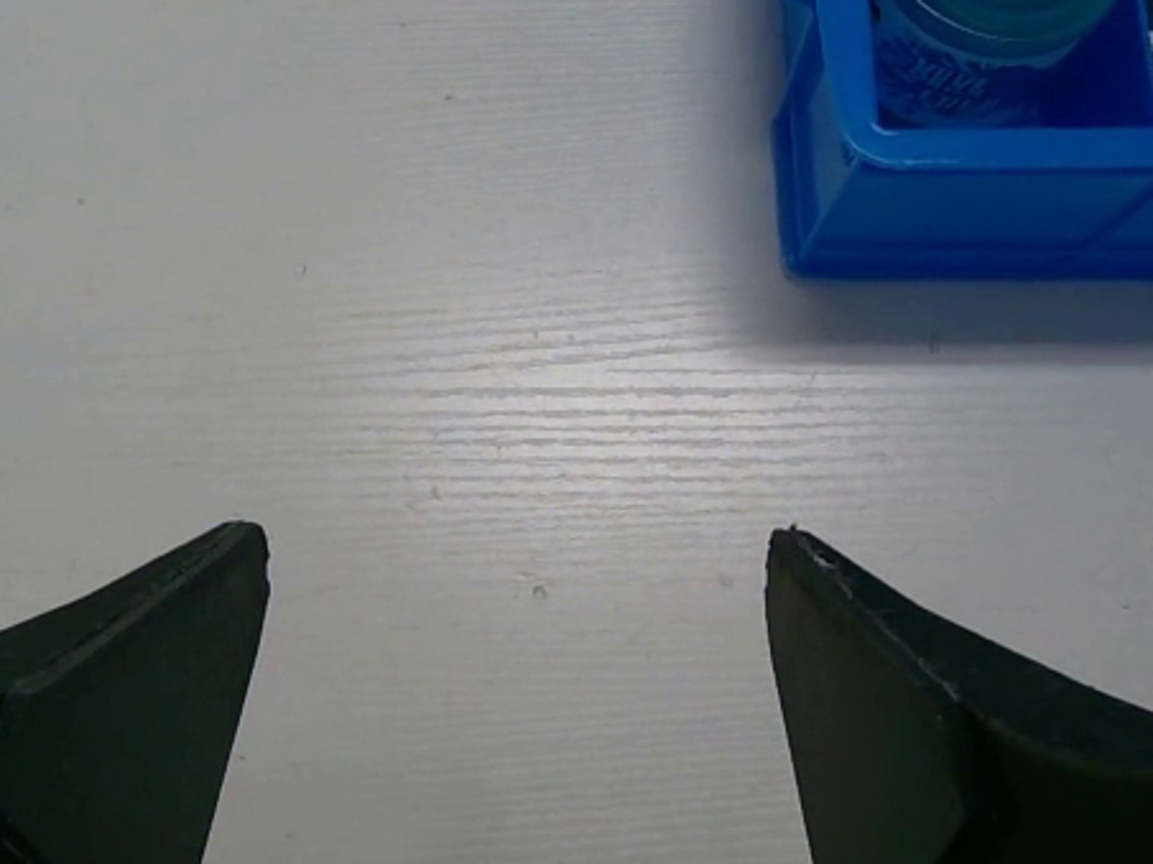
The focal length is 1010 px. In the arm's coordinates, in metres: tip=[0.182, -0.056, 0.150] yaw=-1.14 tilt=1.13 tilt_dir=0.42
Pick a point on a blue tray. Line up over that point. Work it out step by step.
Blue tray: pixel (1103, 194)
Spot straight below the gripper: (517, 615)
Gap right in the picture ~ 0.149 m
Gap up in the picture ~ 0.101 m
Picture right, in the arm's axes = (cos(yaw), sin(yaw)) = (cos(-1.14), sin(-1.14)) = (0.418, -0.909)
Picture up, in the arm's axes = (-sin(yaw), cos(yaw)) = (0.909, 0.418)
Move = gap right * picture right + gap up * picture up = 0.149 * (0.418, -0.909) + 0.101 * (0.909, 0.418) = (0.154, -0.093) m
New position = tip + move = (0.182, -0.056) + (0.154, -0.093) = (0.336, -0.149) m
Length of the move = sqrt(0.154**2 + (-0.093)**2) = 0.180 m
Lined up already (within 0.02 m)? 0.180 >= 0.02, so no
